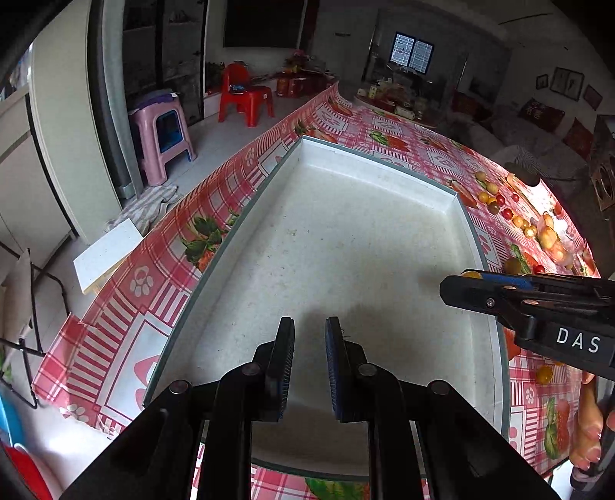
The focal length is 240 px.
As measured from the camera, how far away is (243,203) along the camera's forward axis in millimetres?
203

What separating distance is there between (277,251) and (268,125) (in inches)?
78.55

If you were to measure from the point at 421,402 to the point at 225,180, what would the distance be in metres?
0.20

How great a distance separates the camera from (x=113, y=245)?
0.57 metres

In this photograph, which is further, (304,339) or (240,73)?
(240,73)

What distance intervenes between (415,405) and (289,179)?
0.24 metres

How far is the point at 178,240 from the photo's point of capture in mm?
143

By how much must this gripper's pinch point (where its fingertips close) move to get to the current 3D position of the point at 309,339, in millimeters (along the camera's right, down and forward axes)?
(0, 13, 13)

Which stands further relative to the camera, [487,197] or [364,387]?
[487,197]

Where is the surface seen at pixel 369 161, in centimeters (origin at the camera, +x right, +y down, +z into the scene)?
(7.1, -12.0, 25.8)

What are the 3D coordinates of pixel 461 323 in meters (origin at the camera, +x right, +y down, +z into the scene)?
(0.129, 0.051, 0.168)

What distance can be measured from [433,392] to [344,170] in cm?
26.1

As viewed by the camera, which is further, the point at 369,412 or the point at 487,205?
the point at 487,205

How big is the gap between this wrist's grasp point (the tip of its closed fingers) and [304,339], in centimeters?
1.8

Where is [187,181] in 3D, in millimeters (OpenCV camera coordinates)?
(-672, -448, 1123)

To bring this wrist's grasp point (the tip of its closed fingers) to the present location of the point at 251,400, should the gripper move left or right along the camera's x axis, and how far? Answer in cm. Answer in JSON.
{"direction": "left", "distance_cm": 1.9}

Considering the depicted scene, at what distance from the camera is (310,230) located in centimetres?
20.3

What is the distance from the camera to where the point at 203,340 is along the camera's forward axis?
12.9cm

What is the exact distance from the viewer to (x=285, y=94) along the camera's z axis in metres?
2.51

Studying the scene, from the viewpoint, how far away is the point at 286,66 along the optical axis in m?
2.58

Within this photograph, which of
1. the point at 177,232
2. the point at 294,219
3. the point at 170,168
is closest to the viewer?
the point at 177,232

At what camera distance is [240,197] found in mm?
201

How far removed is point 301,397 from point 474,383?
5.28 inches

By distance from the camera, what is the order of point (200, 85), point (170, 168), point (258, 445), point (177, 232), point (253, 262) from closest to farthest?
point (258, 445)
point (177, 232)
point (253, 262)
point (170, 168)
point (200, 85)

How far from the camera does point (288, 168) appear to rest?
0.775 feet

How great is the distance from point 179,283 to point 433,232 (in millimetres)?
249

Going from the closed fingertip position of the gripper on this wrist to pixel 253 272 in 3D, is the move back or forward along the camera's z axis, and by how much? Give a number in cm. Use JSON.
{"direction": "forward", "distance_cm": 3.6}
